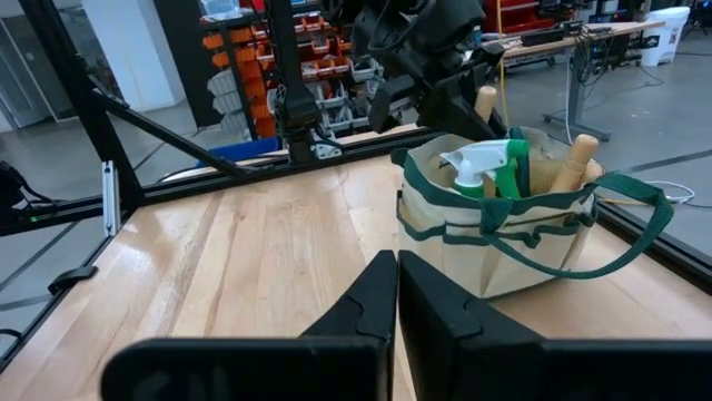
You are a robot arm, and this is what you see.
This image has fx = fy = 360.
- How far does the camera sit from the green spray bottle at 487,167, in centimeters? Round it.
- Around 33 centimeters.
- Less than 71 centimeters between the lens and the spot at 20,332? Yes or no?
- Yes.
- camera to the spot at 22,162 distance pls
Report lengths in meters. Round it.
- Around 4.21 meters.
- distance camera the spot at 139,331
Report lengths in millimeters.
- Around 418 millimeters.
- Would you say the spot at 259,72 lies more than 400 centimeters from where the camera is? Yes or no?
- No.
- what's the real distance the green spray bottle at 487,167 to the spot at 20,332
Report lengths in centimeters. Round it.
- Around 59 centimeters.
